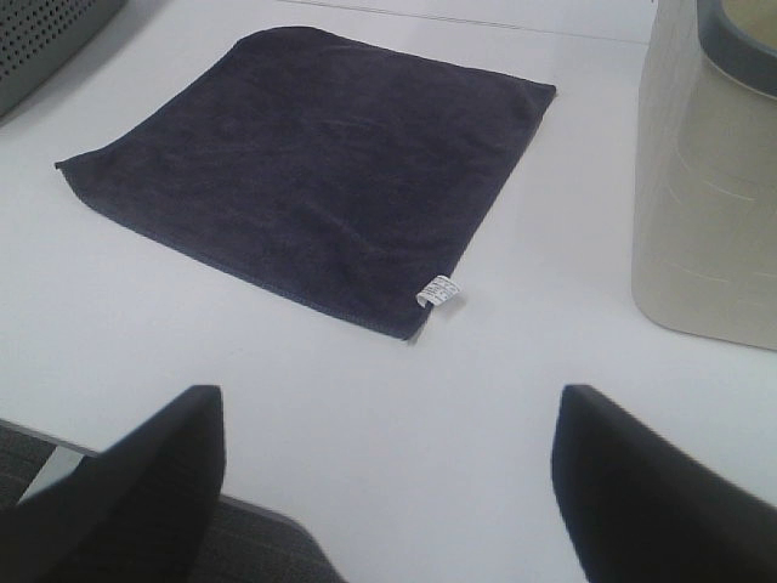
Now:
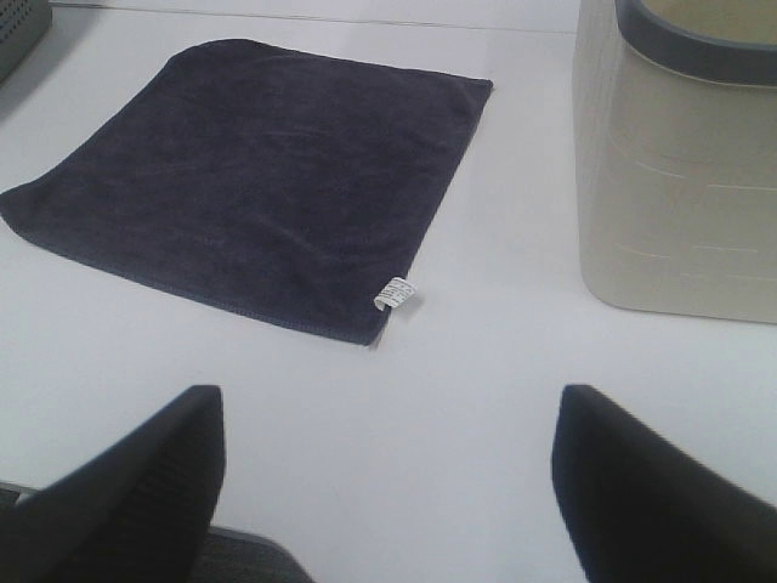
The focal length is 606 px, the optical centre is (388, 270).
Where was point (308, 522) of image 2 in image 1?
[333, 508]
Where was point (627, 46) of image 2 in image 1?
[706, 61]
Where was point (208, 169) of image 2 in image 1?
[265, 152]
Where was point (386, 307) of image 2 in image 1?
[428, 304]
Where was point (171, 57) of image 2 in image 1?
[239, 40]
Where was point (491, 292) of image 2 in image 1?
[535, 299]
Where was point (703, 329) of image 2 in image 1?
[754, 359]
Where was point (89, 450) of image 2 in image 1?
[129, 413]
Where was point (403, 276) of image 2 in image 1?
[448, 274]
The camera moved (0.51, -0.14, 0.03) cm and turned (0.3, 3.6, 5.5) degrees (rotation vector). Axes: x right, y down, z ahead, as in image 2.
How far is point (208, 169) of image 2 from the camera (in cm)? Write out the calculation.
Match in image 1: (265, 152)
Lens distortion: small
With the camera's turn undone = (265, 152) rotated by (-0.3, -3.6, -5.5) degrees = (214, 168)
Parallax in x = 214 - 208 = 6 px, too small to triangulate
Depth by eye ~ 54.0 cm
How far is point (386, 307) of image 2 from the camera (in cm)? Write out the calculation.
Match in image 1: (428, 304)
Lens distortion: small
With the camera's turn undone = (428, 304) rotated by (-0.3, -3.6, -5.5) degrees = (393, 305)
Parallax in x = 393 - 386 = 7 px, too small to triangulate
Depth by eye ~ 43.2 cm
